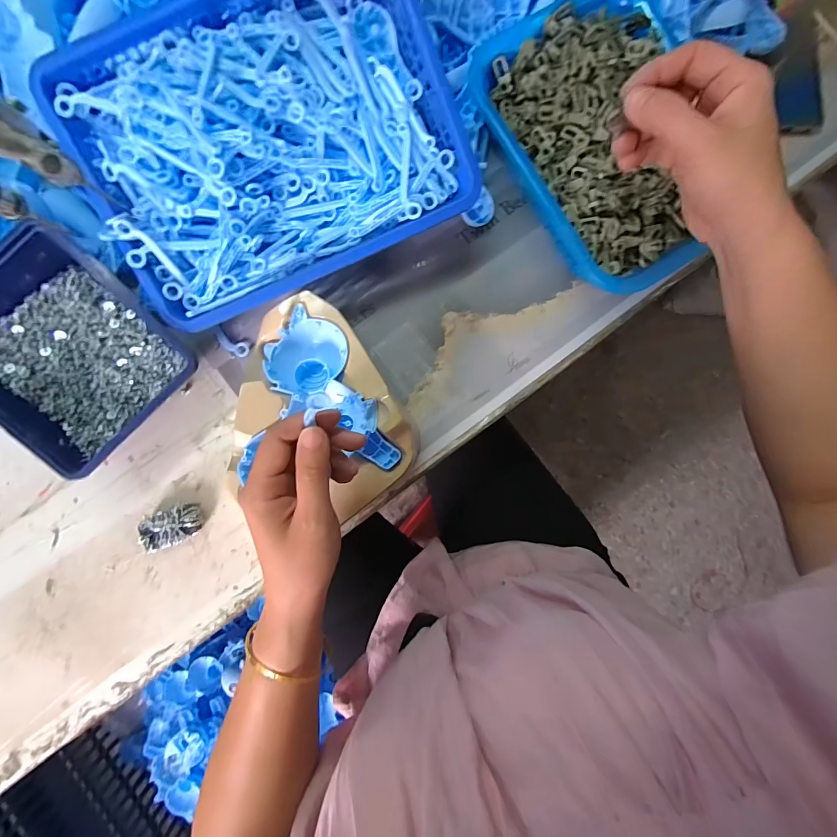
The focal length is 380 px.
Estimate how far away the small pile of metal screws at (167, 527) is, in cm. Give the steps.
Edges: (138, 537), (205, 516)
Actual size ≈ 6.5 cm
Apparent size = √((205 - 138)² + (537 - 516)²) = 70 px
Depth = focal length · actual size / apparent size = 380 · 6.5 / 70 = 35.3 cm
